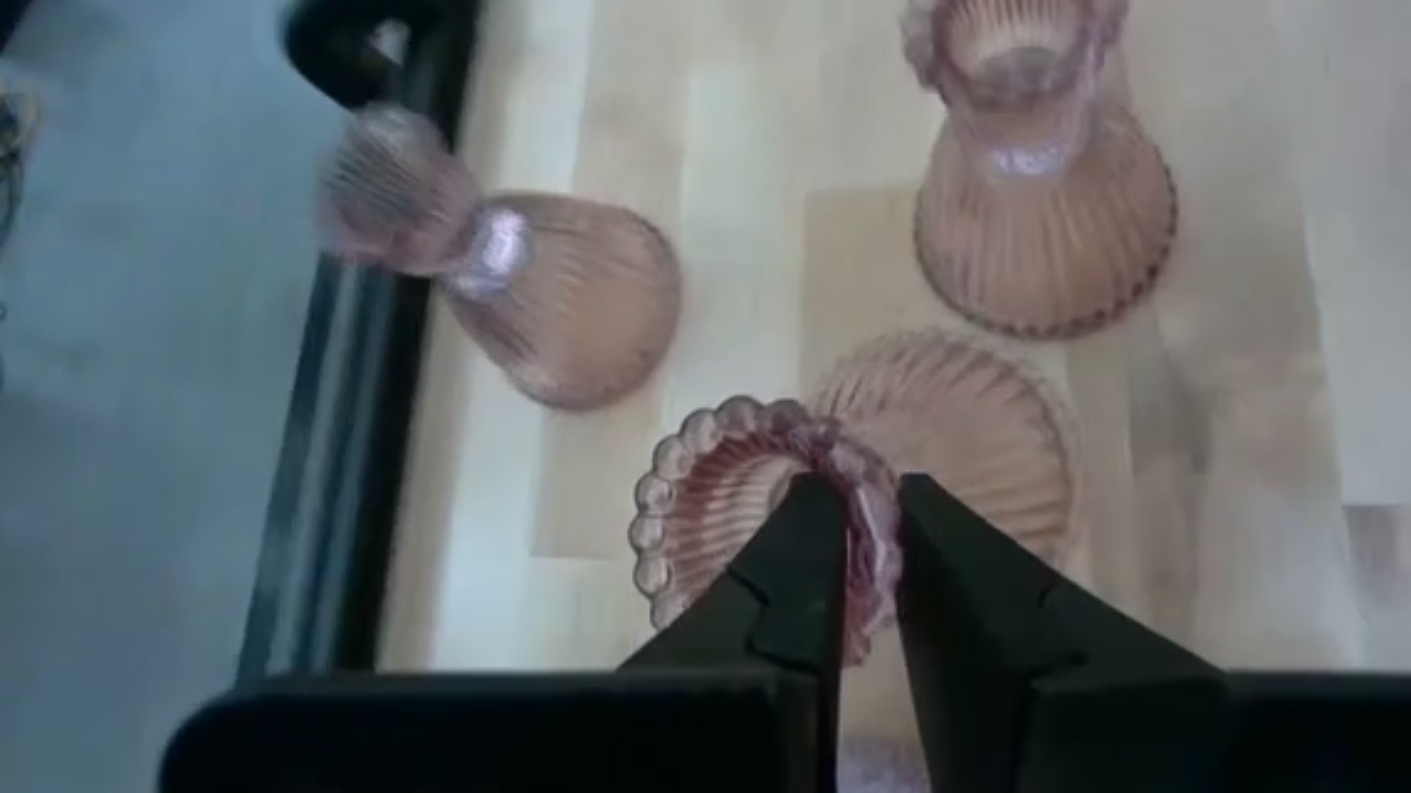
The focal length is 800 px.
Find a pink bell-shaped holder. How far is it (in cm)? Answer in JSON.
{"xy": [554, 265], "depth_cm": 22.7}
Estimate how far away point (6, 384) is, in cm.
184.7
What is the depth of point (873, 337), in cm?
22.8
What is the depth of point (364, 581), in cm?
25.6
